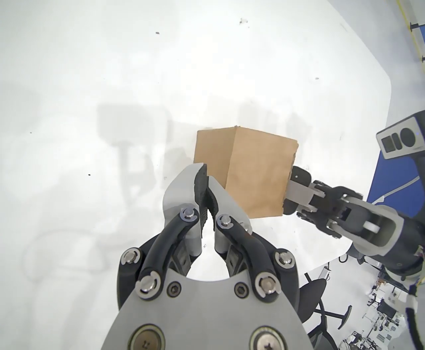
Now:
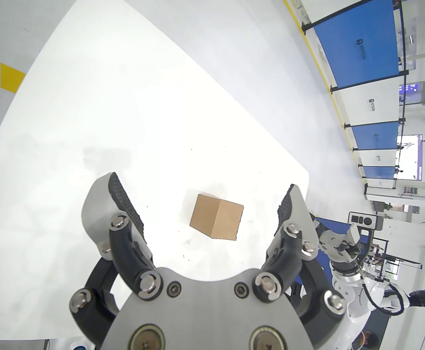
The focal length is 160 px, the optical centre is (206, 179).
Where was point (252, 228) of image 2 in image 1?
hidden
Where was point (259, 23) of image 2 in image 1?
out of view
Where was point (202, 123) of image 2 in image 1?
out of view
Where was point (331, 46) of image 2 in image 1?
out of view
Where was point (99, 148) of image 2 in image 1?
out of view
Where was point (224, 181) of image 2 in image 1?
[249, 100]
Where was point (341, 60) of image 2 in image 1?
out of view
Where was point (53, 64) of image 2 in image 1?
out of view
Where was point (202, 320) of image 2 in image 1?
on the gripper
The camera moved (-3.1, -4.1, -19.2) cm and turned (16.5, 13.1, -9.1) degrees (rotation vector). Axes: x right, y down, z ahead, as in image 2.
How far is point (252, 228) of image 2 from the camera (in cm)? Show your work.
Same point in image 1: hidden, so can't triangulate
Estimated depth: about 53.8 cm
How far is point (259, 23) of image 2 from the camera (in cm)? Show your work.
Same point in image 1: out of view, so can't triangulate
Estimated depth: about 147.0 cm
